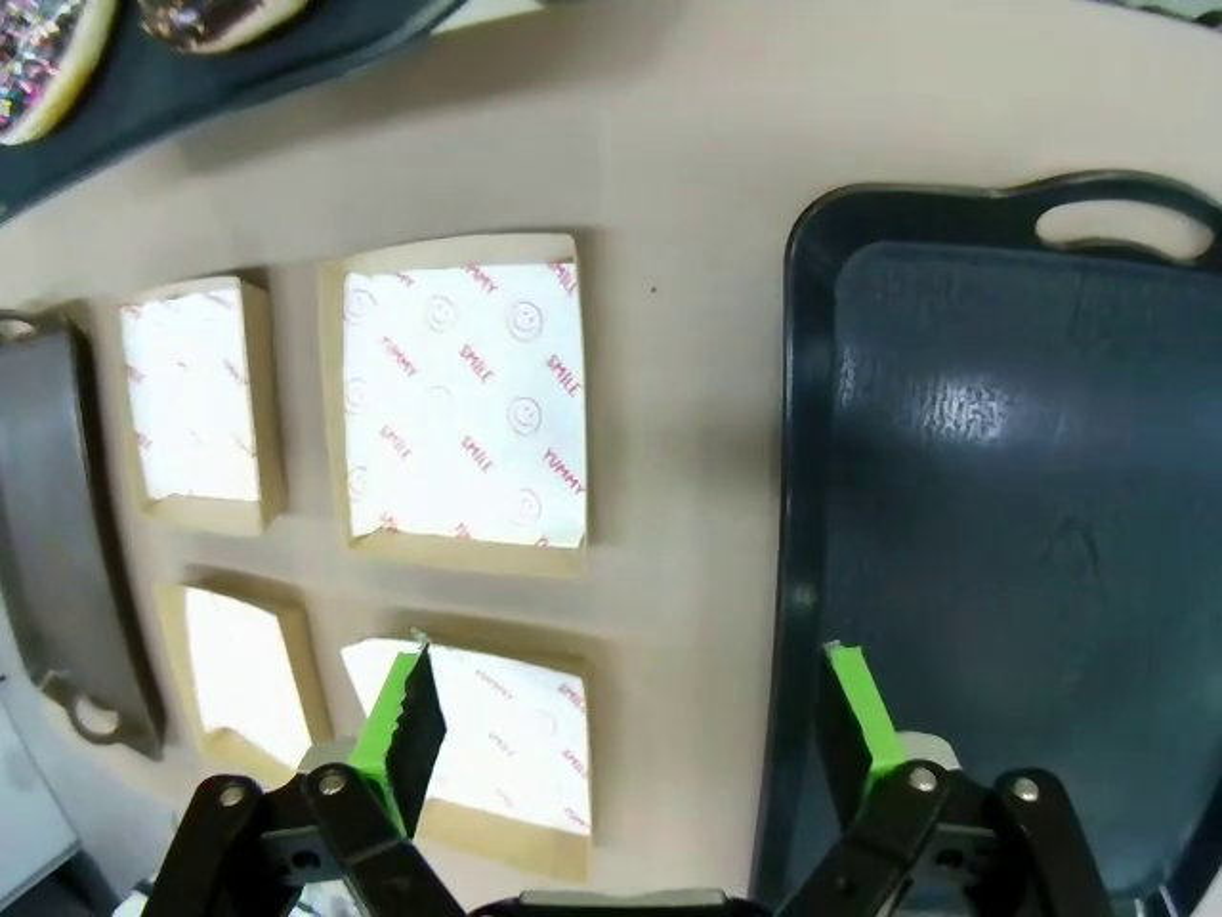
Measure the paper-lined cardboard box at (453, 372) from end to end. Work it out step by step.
Physical span ≈ 16.3 cm
Edges: (447, 239), (462, 565)
Span in pixels = √((462 − 447)² + (565 − 239)²) = 326 px
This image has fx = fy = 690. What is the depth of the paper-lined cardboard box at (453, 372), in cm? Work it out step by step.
Distance from the camera = focal length × physical span ÷ span in pixels = 690 × 16.3 ÷ 326 = 34.5 cm
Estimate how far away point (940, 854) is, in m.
0.088
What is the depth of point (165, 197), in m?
0.358
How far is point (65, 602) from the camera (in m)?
0.501
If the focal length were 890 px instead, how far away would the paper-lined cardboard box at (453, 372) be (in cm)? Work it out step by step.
Distance from the camera = focal length × physical span ÷ span in pixels = 890 × 16.3 ÷ 326 = 44.5 cm
